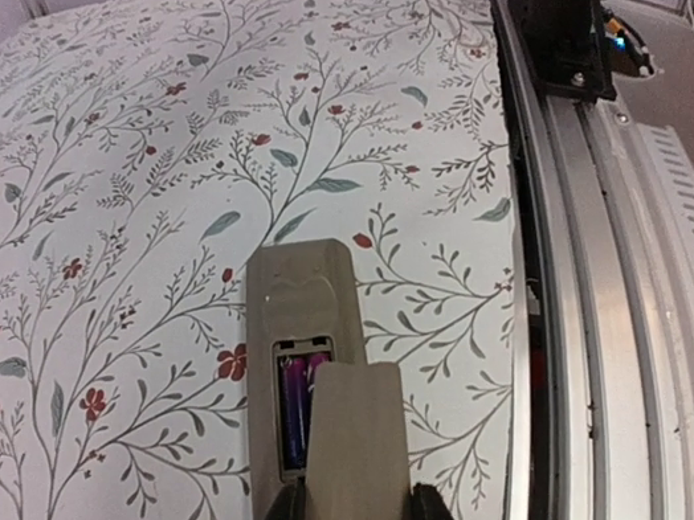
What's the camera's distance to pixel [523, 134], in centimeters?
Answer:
28.0
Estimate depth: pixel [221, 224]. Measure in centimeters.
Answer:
24.2
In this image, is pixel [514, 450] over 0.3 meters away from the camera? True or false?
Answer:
false
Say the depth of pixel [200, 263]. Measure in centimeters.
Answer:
22.7
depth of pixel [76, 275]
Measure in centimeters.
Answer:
22.7
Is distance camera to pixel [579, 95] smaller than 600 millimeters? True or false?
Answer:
true
